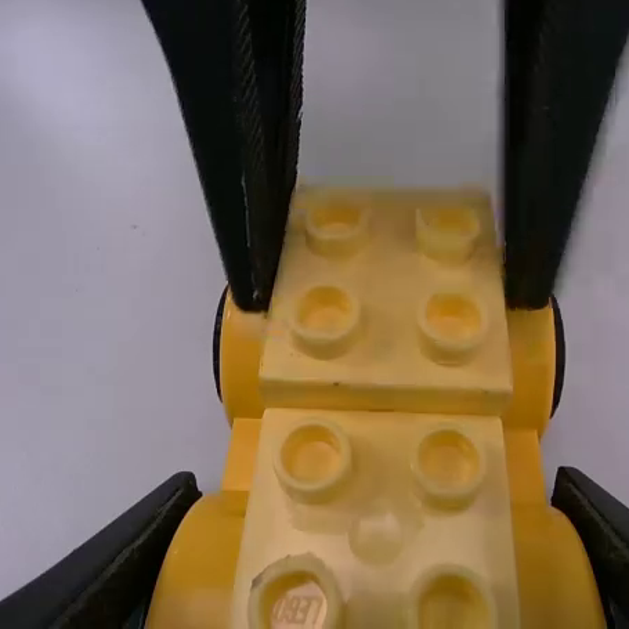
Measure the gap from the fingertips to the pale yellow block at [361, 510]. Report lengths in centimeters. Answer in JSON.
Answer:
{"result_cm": 3.3}
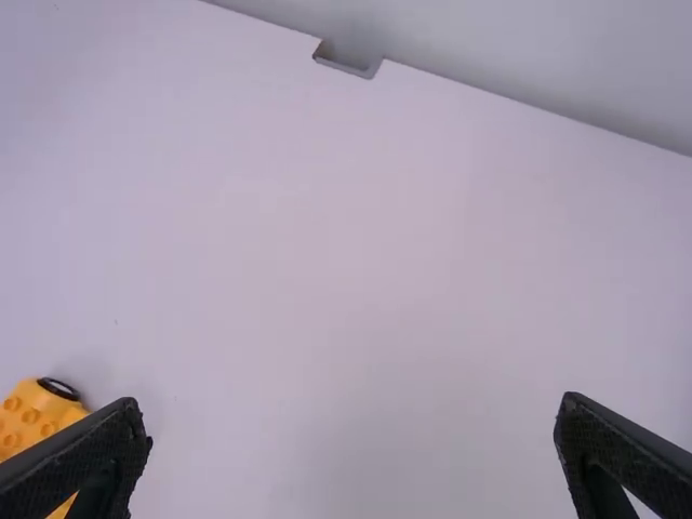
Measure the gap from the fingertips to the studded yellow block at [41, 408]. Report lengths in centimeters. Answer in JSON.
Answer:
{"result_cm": 26.2}
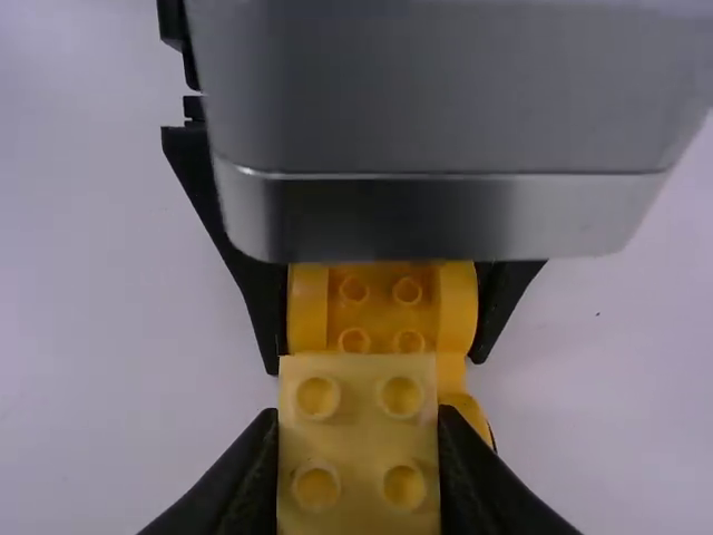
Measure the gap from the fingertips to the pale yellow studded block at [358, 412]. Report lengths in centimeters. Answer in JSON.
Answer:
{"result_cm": 0.8}
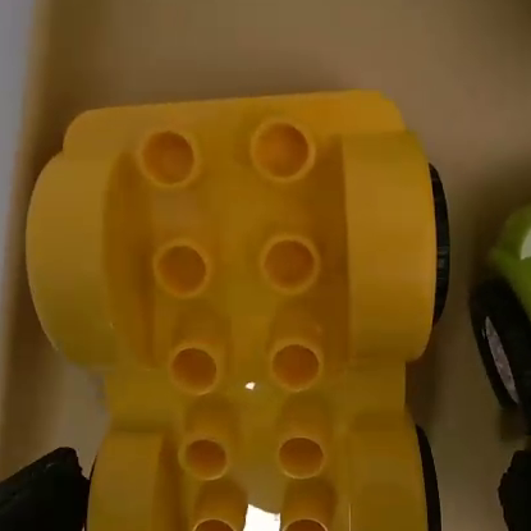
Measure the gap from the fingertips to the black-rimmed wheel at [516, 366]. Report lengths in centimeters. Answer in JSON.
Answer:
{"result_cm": 4.5}
